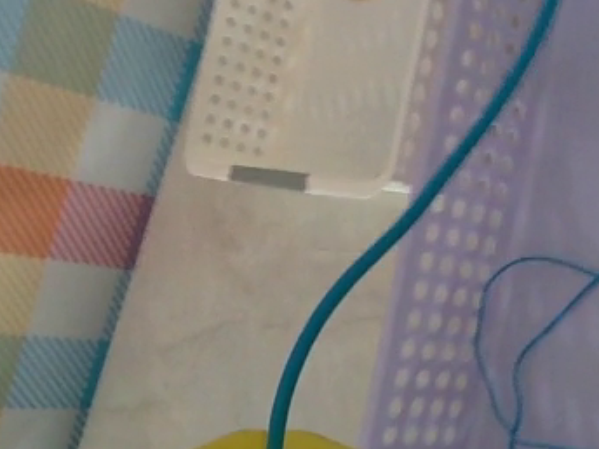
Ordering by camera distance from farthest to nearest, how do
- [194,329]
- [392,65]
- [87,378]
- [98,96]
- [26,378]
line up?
[87,378] > [26,378] > [98,96] > [194,329] > [392,65]

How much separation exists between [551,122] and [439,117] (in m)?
0.08

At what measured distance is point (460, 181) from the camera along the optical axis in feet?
1.16

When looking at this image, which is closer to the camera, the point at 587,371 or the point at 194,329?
the point at 587,371

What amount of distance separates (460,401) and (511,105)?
16.0 centimetres

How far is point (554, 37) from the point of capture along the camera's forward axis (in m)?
0.38

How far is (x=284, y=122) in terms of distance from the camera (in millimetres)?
550

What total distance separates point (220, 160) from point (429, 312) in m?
0.21

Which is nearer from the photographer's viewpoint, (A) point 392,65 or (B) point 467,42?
(B) point 467,42

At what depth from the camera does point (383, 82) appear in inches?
18.78

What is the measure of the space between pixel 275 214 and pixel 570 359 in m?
0.26

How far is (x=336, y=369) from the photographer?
1.545 feet

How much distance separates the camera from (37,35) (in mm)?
627

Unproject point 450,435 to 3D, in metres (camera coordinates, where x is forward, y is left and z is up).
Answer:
(0.370, -0.080, -0.112)

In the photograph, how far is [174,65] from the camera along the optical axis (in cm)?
72.2

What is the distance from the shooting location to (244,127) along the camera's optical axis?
20.85 inches

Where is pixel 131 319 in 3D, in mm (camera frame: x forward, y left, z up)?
(694, 172, -97)

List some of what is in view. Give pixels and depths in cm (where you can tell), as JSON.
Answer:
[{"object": "blue cable", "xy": [323, 310]}, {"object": "lilac basket", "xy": [441, 359], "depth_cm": 35.9}]
